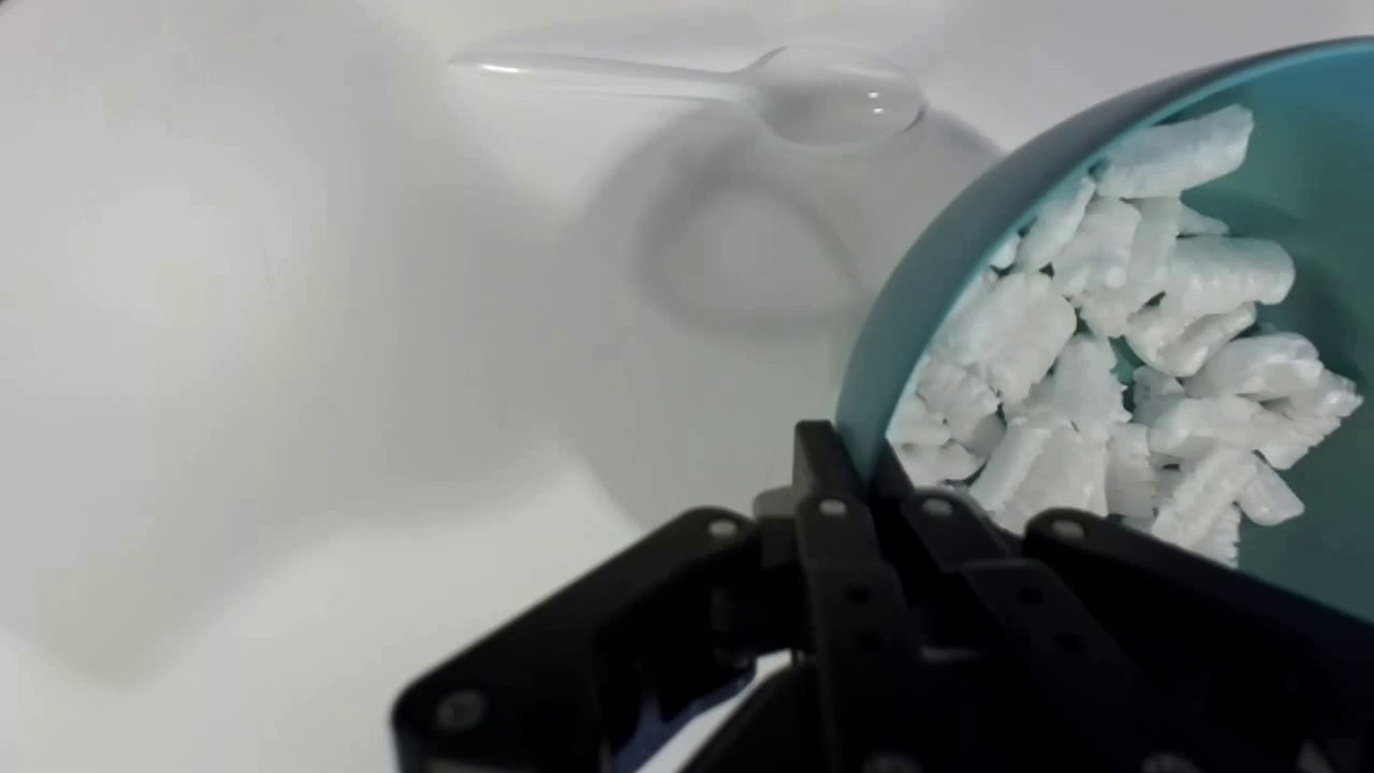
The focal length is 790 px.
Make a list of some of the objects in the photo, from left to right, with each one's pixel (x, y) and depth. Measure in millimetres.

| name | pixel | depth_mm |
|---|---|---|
| clear plastic spoon | [806, 96] | 251 |
| white foam packing peanut | [923, 465] | 200 |
| white foam packing peanut | [951, 391] | 197 |
| white foam packing peanut | [1026, 324] | 197 |
| white foam packing peanut | [1041, 465] | 205 |
| white foam packing peanut | [1083, 390] | 203 |
| white foam packing peanut | [1097, 258] | 193 |
| white foam packing peanut | [1107, 311] | 200 |
| white foam packing peanut | [1130, 492] | 211 |
| white foam packing peanut | [1169, 159] | 180 |
| white foam packing peanut | [1169, 344] | 207 |
| white foam packing peanut | [1189, 428] | 207 |
| white foam packing peanut | [1192, 222] | 199 |
| white foam packing peanut | [1207, 275] | 199 |
| white foam packing peanut | [1208, 485] | 207 |
| white foam packing peanut | [1265, 367] | 198 |
| white foam packing peanut | [1267, 499] | 206 |
| white foam packing peanut | [1304, 419] | 204 |

